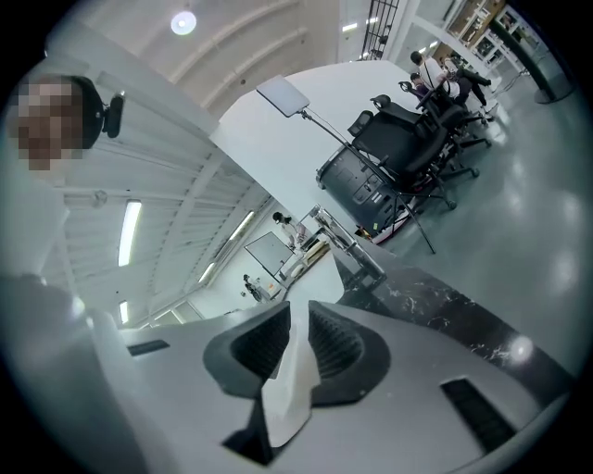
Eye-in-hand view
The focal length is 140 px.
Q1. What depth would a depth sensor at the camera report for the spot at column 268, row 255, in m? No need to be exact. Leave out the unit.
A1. 3.5

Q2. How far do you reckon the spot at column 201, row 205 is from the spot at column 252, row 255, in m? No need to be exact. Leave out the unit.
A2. 1.6

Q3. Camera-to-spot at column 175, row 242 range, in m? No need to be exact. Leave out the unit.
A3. 2.4

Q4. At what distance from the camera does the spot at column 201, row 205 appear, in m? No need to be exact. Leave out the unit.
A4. 2.7

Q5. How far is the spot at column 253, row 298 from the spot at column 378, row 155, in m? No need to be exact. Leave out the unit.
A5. 5.8

